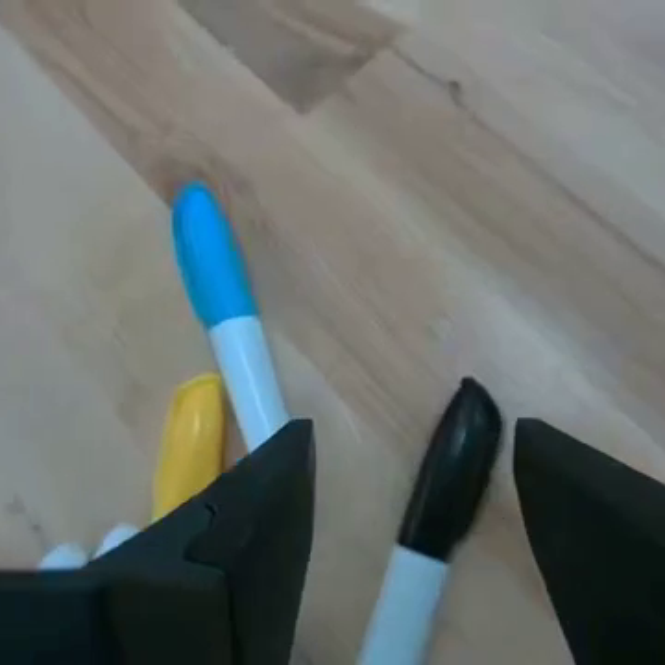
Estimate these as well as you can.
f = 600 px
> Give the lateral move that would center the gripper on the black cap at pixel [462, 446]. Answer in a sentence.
Laterally, the black cap at pixel [462, 446] lies away from the gripper tips by 1.2 cm to the right.
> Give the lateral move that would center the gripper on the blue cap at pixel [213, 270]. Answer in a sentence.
Laterally, the blue cap at pixel [213, 270] lies away from the gripper tips by 4.4 cm to the left.
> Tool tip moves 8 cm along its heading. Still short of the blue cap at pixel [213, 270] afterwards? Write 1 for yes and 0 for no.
0
